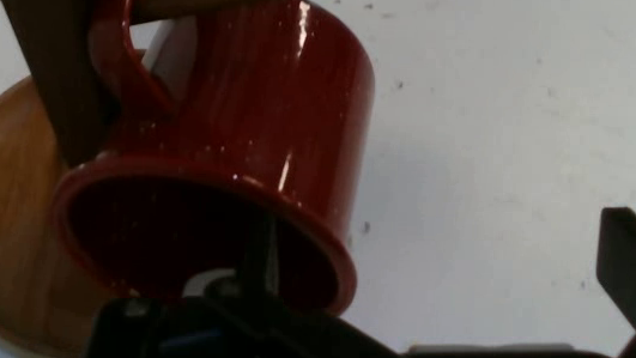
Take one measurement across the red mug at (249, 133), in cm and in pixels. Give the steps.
Real span ≈ 8.4 cm
Edge pixels: (114, 122), (364, 144)
Span in the image = √((364 - 114)² + (144 - 122)²) = 251 px
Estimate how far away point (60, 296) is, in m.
0.30
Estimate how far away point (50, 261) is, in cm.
30.4
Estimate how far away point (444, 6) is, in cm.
41.6
